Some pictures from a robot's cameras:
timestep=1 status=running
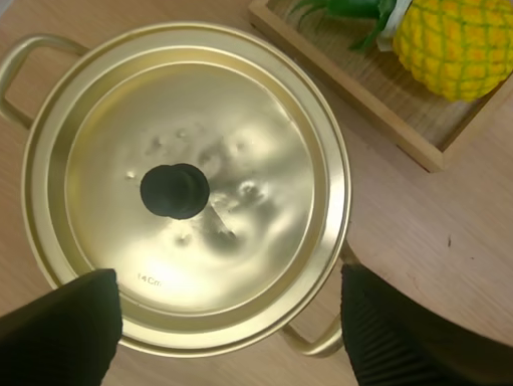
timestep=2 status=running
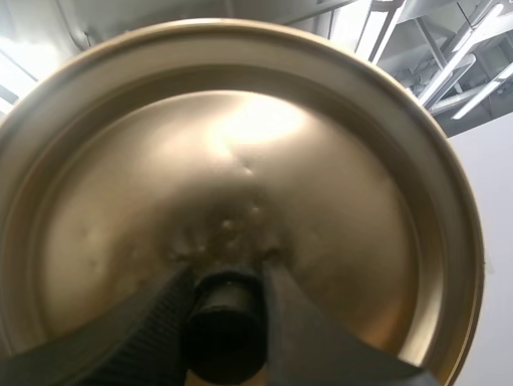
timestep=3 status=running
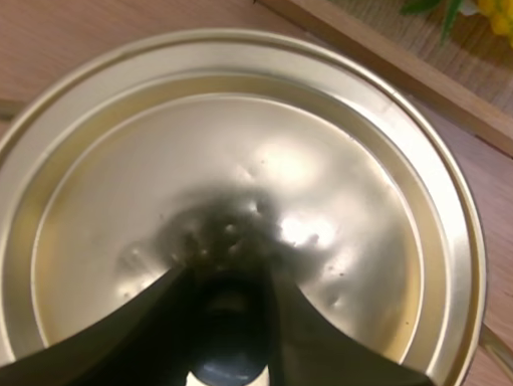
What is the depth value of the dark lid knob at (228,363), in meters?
0.111

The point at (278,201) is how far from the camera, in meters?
0.138

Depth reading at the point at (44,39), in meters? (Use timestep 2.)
1.797

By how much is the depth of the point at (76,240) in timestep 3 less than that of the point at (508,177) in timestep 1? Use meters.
0.112

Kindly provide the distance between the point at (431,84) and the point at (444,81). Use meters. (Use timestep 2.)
0.119

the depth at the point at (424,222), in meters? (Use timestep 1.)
0.259

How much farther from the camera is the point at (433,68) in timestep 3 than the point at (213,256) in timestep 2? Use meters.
0.022

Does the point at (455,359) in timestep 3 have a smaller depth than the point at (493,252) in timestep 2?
yes

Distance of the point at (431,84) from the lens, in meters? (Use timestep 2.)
3.616

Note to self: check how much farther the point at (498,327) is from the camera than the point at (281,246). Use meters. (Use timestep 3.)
0.069

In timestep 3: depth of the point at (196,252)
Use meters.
0.140

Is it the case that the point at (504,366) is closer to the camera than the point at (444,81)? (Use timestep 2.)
yes

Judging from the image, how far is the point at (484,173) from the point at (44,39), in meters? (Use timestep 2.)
1.937

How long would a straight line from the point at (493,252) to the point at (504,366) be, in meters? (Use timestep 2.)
0.130

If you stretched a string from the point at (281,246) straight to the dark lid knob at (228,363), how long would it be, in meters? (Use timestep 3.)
0.044

